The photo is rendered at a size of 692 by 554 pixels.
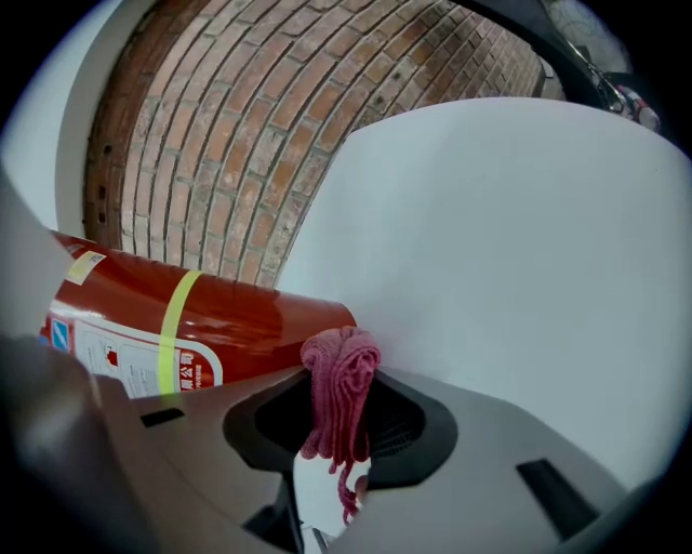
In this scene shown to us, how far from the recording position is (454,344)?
0.086 metres

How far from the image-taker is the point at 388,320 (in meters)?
0.132

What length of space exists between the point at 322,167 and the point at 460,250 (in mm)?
409

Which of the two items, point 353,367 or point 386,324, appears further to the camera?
point 386,324

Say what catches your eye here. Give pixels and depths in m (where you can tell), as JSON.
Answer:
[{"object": "extinguisher", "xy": [194, 326]}, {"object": "dark pink cloth", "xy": [340, 384], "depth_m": 0.081}]

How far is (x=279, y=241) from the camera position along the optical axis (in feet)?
1.471

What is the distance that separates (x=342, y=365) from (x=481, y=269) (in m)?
0.099

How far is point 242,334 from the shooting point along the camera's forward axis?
0.360 ft

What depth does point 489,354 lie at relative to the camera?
68mm

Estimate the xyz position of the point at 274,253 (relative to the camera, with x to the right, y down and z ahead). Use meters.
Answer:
(-0.202, -0.096, 0.464)

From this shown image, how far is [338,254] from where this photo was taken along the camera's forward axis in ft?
0.738

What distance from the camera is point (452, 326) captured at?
9.0cm

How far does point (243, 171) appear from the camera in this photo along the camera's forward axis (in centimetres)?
31.0

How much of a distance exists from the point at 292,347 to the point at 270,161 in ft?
1.372

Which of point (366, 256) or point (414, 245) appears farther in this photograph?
point (366, 256)

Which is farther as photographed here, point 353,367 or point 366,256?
point 366,256

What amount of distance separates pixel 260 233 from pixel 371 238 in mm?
365

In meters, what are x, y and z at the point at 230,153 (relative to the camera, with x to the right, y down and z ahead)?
(-0.257, -0.308, 0.273)
